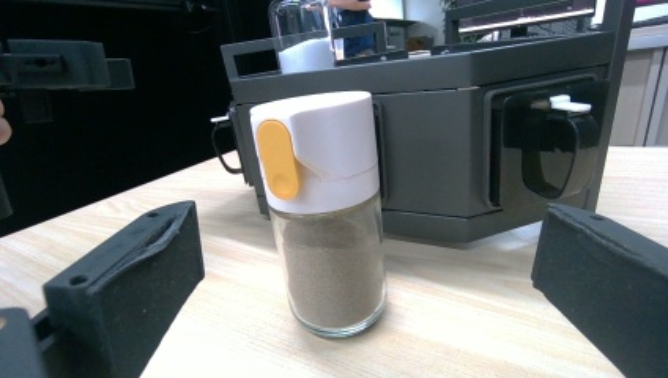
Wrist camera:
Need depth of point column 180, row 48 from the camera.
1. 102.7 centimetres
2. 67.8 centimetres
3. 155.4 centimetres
3
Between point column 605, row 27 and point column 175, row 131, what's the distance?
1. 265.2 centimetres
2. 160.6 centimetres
2
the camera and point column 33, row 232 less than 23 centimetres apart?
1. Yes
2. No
2
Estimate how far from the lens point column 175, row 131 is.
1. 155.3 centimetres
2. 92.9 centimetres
1
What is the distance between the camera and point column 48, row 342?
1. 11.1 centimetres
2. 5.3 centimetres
2
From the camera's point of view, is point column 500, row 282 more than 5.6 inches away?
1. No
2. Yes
2
